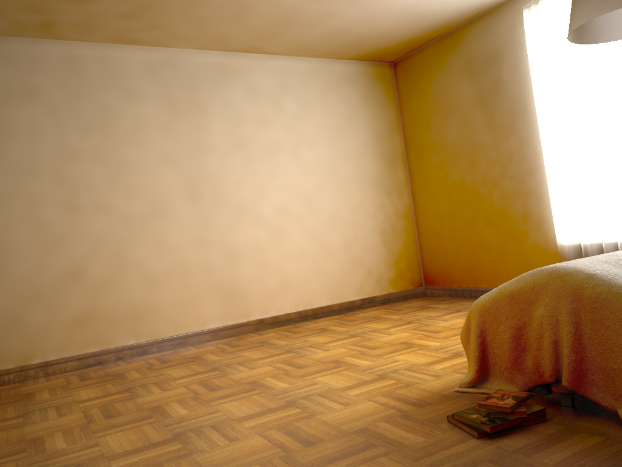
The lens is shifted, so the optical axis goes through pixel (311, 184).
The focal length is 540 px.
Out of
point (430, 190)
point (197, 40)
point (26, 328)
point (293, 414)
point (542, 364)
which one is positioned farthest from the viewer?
point (430, 190)

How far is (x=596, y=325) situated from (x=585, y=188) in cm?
225

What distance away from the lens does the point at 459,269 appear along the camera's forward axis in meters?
5.08

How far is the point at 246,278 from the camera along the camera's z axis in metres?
4.60

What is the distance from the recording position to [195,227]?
4446mm

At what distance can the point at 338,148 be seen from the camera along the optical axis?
526 centimetres

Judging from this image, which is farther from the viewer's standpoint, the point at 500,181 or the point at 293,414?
the point at 500,181

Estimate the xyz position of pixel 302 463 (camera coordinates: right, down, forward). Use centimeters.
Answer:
(-3, 91, 176)

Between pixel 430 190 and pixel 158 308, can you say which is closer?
pixel 158 308

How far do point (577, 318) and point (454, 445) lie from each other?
2.08ft

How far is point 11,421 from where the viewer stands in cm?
271

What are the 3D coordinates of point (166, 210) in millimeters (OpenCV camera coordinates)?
(-1170, 207, 4353)

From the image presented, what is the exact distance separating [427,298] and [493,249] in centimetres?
93

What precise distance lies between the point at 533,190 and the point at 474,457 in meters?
3.07

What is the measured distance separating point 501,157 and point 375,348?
213cm

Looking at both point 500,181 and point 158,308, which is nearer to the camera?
point 158,308

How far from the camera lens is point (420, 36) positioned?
503 centimetres

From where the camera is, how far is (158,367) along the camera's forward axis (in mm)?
3578

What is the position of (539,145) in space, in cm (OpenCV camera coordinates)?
(181, -32, 425)

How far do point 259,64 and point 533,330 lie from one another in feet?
11.8

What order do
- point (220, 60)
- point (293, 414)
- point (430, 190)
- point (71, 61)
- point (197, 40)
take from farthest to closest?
point (430, 190) → point (220, 60) → point (197, 40) → point (71, 61) → point (293, 414)

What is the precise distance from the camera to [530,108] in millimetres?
4298

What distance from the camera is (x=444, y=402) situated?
2.19 m
